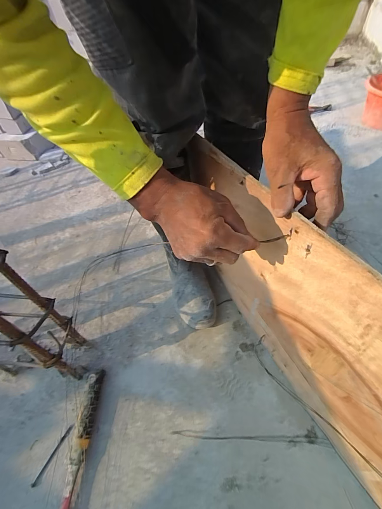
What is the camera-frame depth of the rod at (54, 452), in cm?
47.1
